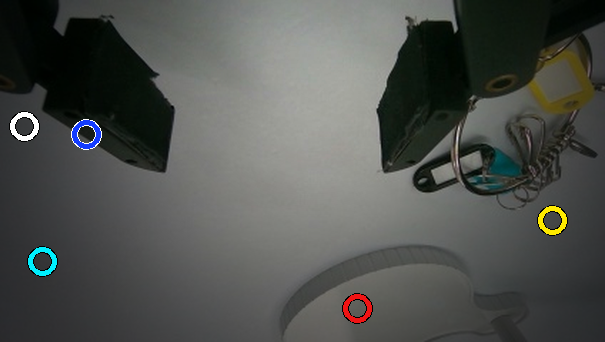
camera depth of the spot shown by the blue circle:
2.8 in
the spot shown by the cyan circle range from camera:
7.0 in
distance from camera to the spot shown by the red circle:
9.7 in
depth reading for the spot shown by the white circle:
5.2 in
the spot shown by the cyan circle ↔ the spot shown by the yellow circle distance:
14.0 in
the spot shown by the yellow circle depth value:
9.6 in
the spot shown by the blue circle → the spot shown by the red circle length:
9.1 in
